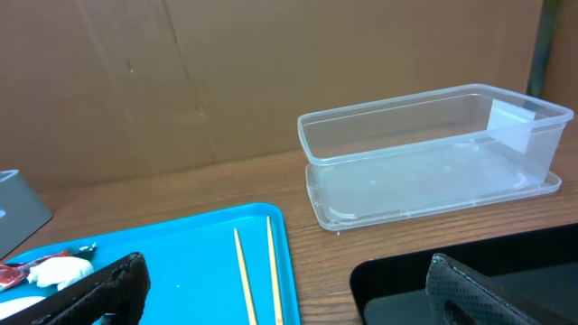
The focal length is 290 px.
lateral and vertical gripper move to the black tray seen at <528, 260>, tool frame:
22.9 centimetres right and 12.9 centimetres down.
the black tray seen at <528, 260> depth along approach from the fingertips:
14.1 centimetres.
